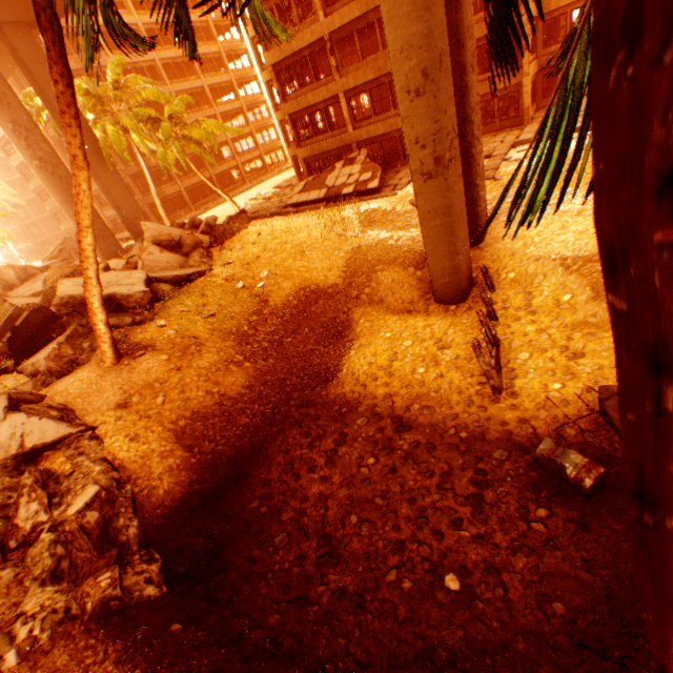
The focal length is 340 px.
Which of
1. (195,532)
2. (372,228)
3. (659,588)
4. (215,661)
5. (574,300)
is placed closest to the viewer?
(659,588)

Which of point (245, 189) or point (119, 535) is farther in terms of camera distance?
point (245, 189)

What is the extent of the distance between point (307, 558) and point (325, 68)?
43.5m

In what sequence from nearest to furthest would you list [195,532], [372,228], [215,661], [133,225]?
[215,661] → [195,532] → [372,228] → [133,225]

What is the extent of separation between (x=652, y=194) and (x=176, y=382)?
10807 millimetres

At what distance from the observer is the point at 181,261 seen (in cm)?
1570

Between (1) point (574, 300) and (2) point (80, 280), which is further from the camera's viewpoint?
(2) point (80, 280)

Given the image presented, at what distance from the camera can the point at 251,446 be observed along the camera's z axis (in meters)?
8.71

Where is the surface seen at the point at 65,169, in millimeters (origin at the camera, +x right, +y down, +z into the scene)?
(-17288, -10641, 21484)

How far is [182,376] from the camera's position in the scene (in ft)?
32.8

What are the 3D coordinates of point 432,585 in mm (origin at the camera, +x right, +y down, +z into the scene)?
(1499, 3874, 5242)

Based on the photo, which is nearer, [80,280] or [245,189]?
[80,280]

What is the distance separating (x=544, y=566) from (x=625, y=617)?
3.12 ft

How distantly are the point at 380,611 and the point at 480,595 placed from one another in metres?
1.51

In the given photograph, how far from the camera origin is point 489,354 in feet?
31.4

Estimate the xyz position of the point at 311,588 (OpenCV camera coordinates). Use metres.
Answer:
(-0.42, 4.26, 5.69)

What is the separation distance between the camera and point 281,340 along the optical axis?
12.0 metres

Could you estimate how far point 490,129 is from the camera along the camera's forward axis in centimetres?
2361

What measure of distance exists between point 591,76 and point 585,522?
6.92m

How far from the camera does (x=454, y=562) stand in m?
5.44

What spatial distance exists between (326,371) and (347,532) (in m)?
5.67

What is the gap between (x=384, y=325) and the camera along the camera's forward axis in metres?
12.3

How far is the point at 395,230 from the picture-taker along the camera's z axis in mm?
15867
